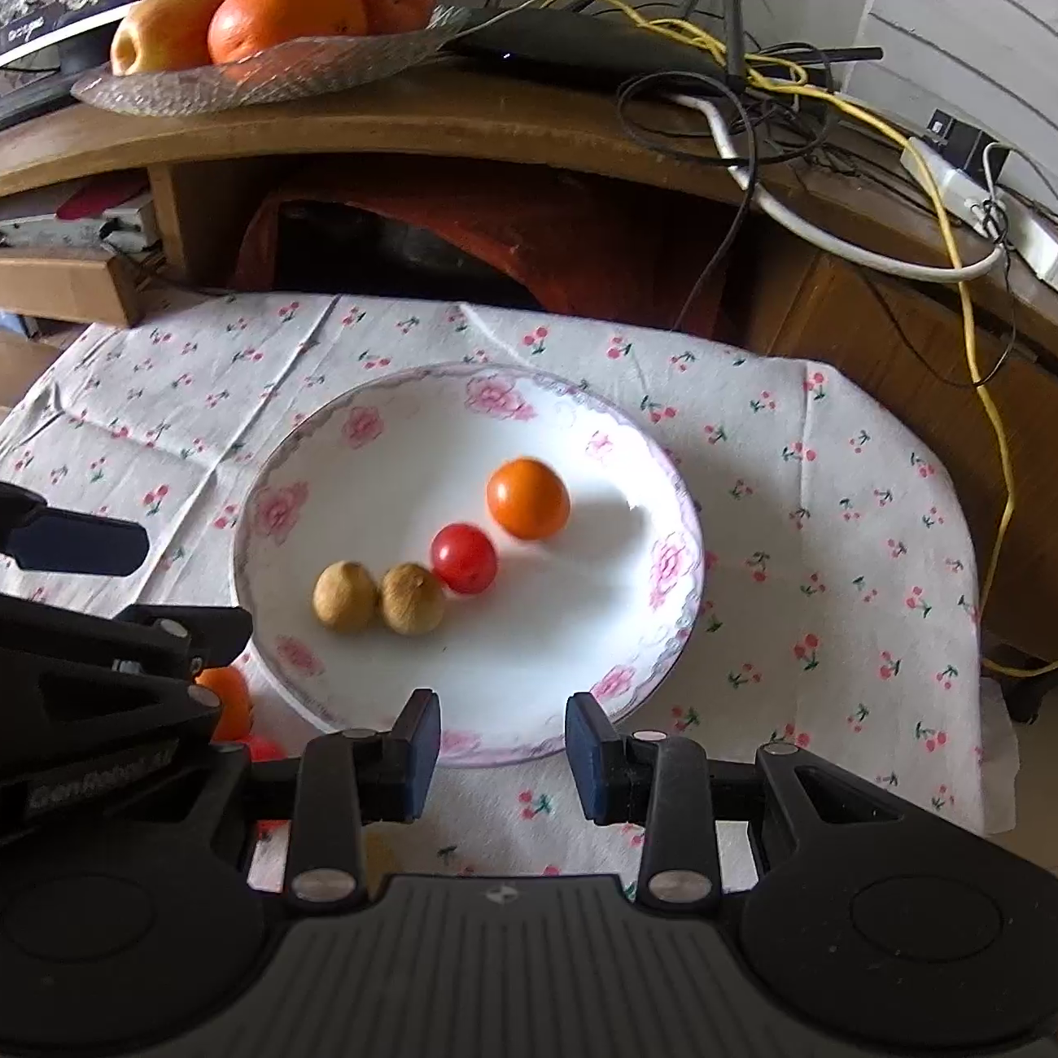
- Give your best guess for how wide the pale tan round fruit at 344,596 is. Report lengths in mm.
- about 25 millimeters
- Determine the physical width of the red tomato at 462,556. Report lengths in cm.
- about 2.8 centimeters
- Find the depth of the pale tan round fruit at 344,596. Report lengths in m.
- about 0.220 meters
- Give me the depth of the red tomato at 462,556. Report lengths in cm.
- about 23.0 centimeters
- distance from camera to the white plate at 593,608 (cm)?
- about 24.4 centimeters
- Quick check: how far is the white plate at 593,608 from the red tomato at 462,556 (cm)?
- about 5.8 centimeters
